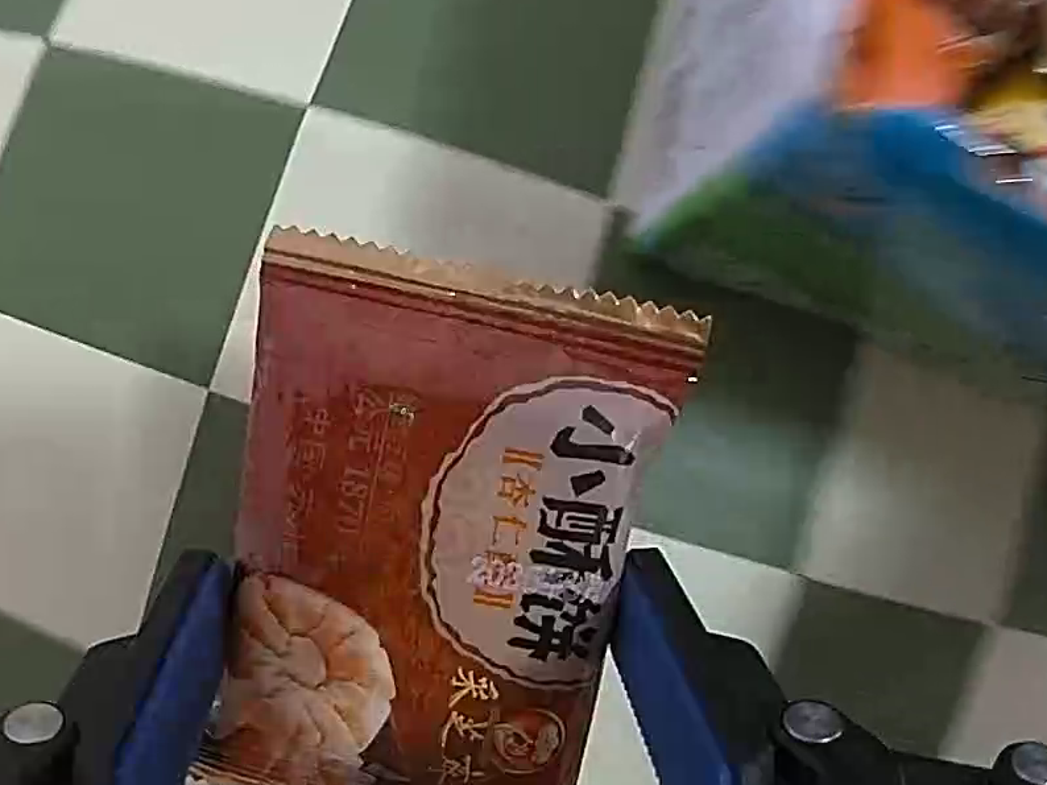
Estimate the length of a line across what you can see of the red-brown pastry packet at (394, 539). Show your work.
Actual size ≈ 5.4 cm
Opposite edges: (241, 508), (615, 586)
Size in the image = √((615 - 241)² + (586 - 508)²) = 382 px
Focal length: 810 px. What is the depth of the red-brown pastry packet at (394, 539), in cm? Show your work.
Distance from the camera = focal length × actual size / size in the image = 810 × 5.4 / 382 = 11.5 cm
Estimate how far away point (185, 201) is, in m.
0.192
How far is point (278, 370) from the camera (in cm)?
11.1
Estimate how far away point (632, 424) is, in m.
0.105
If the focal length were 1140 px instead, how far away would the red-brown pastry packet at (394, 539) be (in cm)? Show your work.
Distance from the camera = focal length × actual size / size in the image = 1140 × 5.4 / 382 = 16.1 cm
